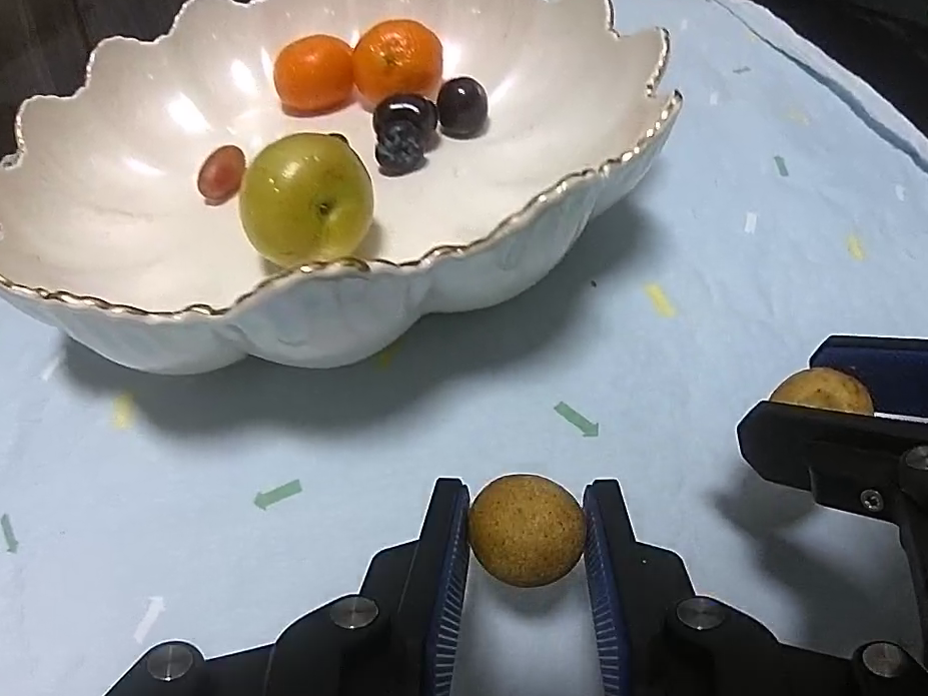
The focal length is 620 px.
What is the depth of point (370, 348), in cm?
16.1
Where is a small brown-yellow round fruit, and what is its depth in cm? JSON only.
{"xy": [529, 530], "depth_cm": 10.8}
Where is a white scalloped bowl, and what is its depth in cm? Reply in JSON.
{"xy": [133, 201], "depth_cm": 23.8}
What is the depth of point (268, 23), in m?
0.295
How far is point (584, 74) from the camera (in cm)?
26.0
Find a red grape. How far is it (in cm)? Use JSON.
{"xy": [220, 169], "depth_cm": 23.9}
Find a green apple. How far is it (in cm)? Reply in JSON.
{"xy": [305, 199], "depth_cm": 18.7}
